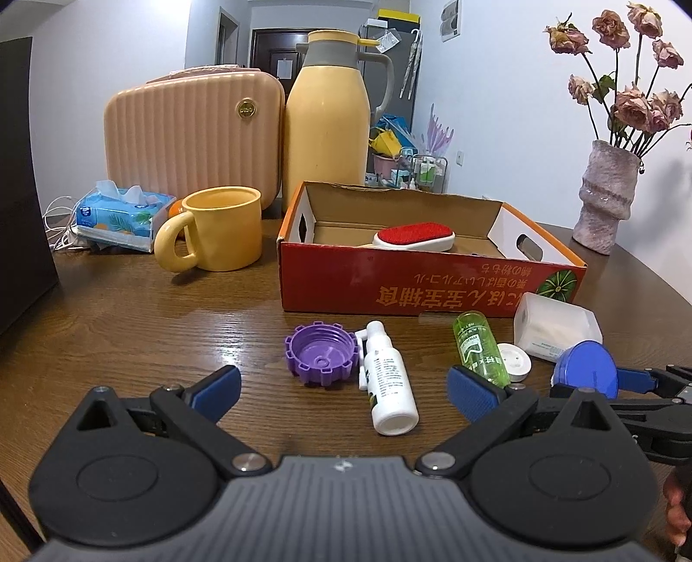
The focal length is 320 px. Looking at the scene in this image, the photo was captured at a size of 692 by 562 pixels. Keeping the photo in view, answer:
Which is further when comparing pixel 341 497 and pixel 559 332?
pixel 559 332

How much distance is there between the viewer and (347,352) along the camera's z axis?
0.234 m

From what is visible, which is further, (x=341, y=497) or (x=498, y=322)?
(x=498, y=322)

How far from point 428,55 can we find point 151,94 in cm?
263.2

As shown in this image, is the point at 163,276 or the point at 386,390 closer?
the point at 386,390

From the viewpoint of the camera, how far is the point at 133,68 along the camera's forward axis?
178.7cm

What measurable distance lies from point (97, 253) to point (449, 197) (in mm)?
539

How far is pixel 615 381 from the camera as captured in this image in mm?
192

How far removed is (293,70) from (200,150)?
434.8 centimetres

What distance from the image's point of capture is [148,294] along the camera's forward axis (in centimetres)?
30.1

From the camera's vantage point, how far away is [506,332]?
29.5 cm

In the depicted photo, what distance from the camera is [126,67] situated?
176.3cm

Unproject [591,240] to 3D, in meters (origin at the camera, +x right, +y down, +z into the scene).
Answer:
(0.538, -0.106, 0.549)

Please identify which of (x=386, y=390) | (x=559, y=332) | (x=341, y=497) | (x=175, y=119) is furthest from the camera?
(x=175, y=119)

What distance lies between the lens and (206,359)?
236mm

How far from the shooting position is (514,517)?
0.129 feet

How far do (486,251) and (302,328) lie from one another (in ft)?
1.107

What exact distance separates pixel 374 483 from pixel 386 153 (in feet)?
8.926

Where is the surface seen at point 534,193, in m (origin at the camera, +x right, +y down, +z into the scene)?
(0.758, -0.382, 1.095)

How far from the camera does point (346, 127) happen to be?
0.443 metres

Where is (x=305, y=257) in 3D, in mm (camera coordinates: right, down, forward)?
(-32, -26, 266)

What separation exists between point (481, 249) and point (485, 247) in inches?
0.68

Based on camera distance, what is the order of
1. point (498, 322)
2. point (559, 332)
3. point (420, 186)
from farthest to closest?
point (420, 186)
point (498, 322)
point (559, 332)
